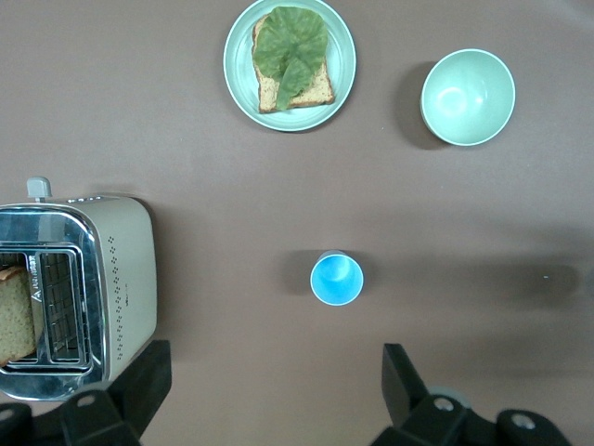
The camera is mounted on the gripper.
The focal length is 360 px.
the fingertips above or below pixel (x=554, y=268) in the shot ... Below.
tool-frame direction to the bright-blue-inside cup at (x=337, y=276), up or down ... Down.
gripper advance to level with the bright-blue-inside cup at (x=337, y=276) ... 16.9 inches.
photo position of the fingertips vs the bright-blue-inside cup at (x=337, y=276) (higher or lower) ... Lower.
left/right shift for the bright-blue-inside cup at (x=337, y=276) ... 2.8 inches to the right.
